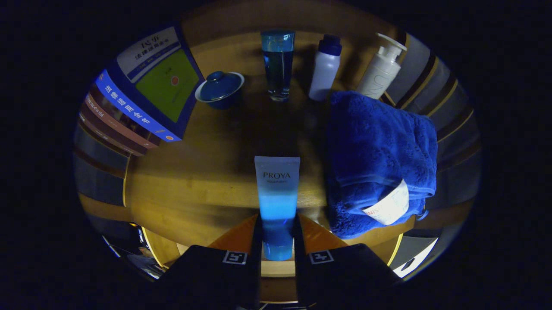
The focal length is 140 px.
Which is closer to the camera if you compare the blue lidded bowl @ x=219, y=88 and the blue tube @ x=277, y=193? The blue tube.
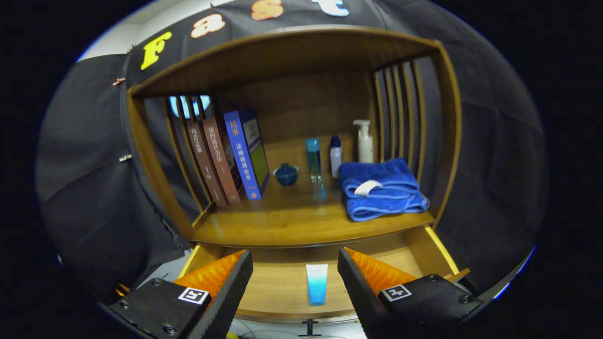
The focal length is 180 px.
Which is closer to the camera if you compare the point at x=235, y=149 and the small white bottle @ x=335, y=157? The point at x=235, y=149.
